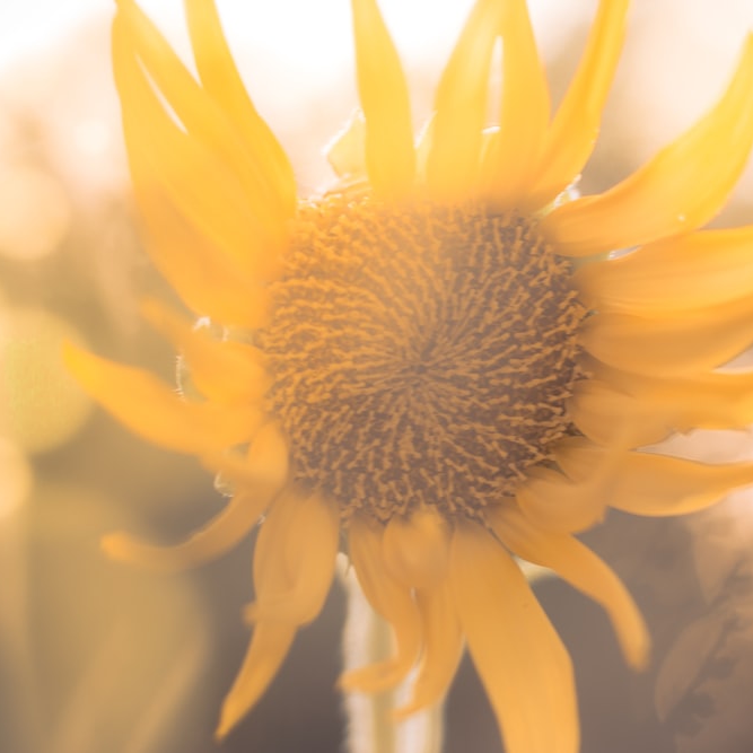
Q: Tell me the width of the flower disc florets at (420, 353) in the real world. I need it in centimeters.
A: It measures about 7.8 cm.
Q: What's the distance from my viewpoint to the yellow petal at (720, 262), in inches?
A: I'd say 14.4 in.
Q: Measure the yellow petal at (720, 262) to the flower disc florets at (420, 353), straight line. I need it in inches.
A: I'd say 3.1 in.
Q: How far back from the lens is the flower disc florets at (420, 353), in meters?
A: Roughly 0.361 m from the viewpoint.
